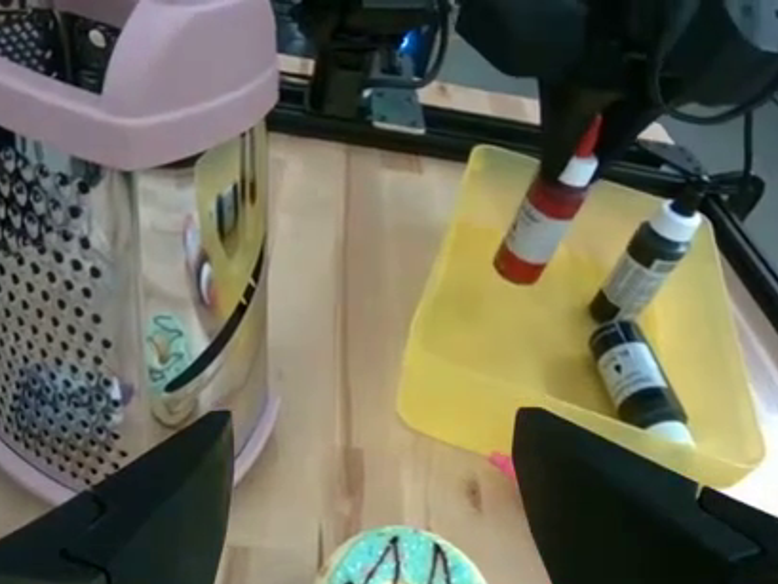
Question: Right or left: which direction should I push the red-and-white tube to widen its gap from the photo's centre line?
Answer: Right.

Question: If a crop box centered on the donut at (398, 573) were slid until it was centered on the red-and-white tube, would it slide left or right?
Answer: Right.

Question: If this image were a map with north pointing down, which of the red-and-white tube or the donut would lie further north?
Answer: The donut.

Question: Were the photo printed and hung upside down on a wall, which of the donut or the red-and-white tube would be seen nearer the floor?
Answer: The red-and-white tube.

